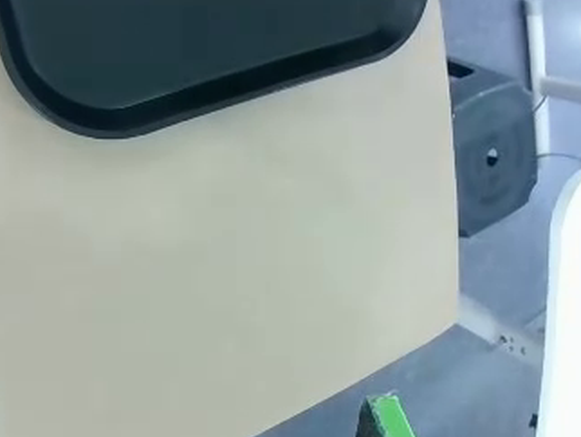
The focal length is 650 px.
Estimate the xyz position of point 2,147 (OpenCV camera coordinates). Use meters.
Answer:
(-0.142, -0.037, 0.301)

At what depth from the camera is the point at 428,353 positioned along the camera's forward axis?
1.832 metres

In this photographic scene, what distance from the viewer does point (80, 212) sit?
1.094ft

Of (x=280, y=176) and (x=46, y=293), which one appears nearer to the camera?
(x=46, y=293)

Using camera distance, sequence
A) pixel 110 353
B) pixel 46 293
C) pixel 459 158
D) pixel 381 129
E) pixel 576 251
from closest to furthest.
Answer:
pixel 46 293, pixel 110 353, pixel 381 129, pixel 576 251, pixel 459 158

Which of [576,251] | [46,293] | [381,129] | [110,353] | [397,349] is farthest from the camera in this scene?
[576,251]

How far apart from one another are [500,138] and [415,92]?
81.7cm

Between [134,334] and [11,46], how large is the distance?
0.182m

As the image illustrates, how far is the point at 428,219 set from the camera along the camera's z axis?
47.6cm

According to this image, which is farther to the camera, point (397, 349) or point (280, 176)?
point (397, 349)

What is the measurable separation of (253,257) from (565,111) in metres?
1.575

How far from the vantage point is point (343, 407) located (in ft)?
5.640

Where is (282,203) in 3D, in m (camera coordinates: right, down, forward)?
(-0.005, -0.009, 0.403)

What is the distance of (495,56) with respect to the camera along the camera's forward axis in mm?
1545

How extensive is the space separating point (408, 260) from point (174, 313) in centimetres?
18.5

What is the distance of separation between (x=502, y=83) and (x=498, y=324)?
1.660ft

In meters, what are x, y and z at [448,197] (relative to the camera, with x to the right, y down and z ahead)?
(0.118, -0.016, 0.480)

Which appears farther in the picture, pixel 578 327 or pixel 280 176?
pixel 578 327

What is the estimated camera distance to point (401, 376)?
5.900ft

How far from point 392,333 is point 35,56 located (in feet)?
1.077

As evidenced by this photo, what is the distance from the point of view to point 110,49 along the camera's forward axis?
1.028ft

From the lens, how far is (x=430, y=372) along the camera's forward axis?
1865mm

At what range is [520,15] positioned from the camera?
5.084 feet
